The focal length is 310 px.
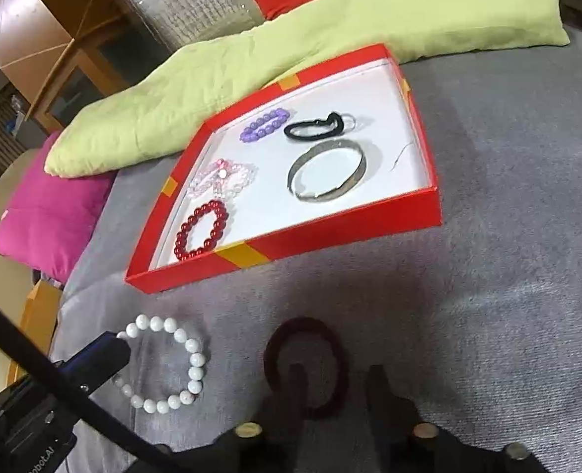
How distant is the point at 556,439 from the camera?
0.216ft

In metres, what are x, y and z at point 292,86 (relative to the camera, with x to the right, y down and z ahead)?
(-0.004, -0.194, 0.359)

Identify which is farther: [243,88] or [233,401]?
[243,88]

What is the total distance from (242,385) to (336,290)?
0.078 metres

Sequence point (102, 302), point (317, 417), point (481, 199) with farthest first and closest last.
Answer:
point (102, 302)
point (481, 199)
point (317, 417)

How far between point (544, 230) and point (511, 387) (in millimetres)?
88

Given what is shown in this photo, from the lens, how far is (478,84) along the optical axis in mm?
229

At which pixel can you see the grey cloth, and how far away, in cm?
(550, 291), 10.4 cm

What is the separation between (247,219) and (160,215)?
0.431 feet

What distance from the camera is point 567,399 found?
72 millimetres

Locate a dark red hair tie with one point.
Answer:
(303, 365)

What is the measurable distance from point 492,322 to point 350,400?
3.01 inches

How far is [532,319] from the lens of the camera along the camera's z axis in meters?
0.102

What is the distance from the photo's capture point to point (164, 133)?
0.419m

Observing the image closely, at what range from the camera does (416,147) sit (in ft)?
0.659

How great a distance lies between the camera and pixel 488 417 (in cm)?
8.9

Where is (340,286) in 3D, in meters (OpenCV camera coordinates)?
(0.028, 0.028, 0.166)

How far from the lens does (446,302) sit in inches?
5.11

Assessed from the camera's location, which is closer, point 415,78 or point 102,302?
point 415,78
